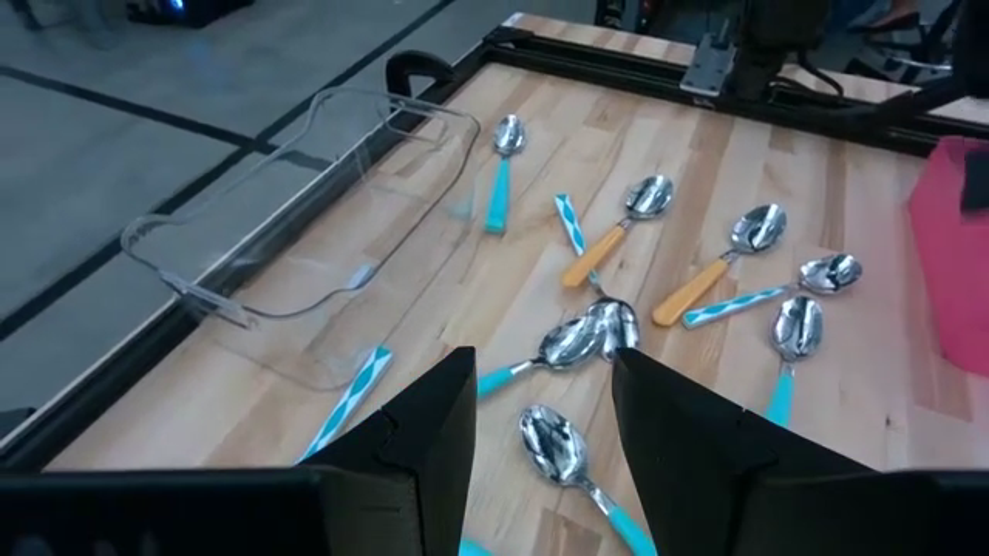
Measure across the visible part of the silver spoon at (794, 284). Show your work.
Actual span ≈ 16.5 cm
Opposite edges: (688, 311), (862, 267)
Apparent span = √((862 - 688)² + (311 - 267)²) = 179 px
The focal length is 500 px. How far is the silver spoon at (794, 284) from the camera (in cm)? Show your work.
Depth = focal length × actual span / apparent span = 500 × 16.5 / 179 = 46.1 cm
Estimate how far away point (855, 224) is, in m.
0.51
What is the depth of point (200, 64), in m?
2.57
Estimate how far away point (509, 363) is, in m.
0.40
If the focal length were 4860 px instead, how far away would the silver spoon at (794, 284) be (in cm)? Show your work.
Depth = focal length × actual span / apparent span = 4860 × 16.5 / 179 = 448.0 cm
